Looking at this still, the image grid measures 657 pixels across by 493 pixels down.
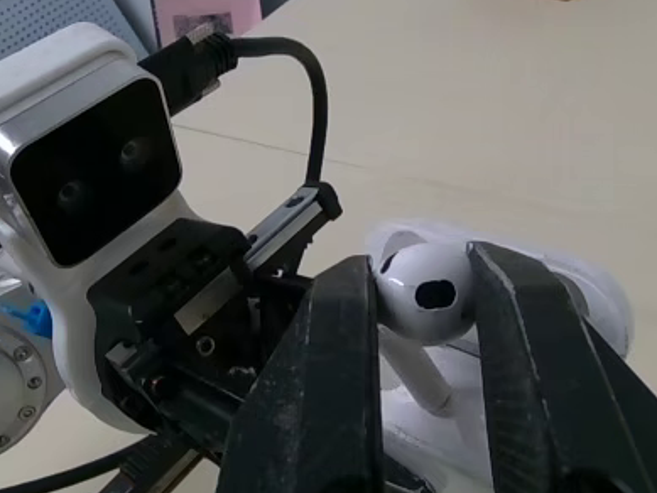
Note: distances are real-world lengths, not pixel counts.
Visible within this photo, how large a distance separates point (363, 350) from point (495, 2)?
55.9 centimetres

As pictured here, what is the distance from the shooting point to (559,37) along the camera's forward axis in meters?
0.479

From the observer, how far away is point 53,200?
15.3 centimetres

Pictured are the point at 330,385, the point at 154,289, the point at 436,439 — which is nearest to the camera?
the point at 330,385

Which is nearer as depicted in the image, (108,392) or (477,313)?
(477,313)

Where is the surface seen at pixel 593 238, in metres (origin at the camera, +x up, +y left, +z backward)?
(0.004, -0.134, -0.326)

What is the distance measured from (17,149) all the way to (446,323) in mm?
100

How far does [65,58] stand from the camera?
0.501 ft

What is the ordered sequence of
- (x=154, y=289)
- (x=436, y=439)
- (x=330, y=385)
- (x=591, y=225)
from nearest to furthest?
(x=330, y=385) → (x=436, y=439) → (x=154, y=289) → (x=591, y=225)

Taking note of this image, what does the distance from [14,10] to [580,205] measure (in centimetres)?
122.2

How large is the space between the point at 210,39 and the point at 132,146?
0.146 ft

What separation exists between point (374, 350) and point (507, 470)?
1.9 centimetres

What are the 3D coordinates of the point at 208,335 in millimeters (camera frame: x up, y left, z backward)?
(-23, 32, -180)

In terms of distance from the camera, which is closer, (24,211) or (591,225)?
(24,211)

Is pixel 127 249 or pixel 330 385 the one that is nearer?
pixel 330 385

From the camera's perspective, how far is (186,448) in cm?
20.0

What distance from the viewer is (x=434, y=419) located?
0.119m

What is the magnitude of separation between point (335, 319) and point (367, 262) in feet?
0.045

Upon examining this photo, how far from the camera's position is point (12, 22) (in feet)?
4.081

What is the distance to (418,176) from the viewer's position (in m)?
0.426

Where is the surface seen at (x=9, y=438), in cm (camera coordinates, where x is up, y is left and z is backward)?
(-6.4, 10.6, -23.0)

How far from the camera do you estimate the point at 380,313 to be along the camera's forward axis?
0.099m

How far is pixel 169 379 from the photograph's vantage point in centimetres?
16.9
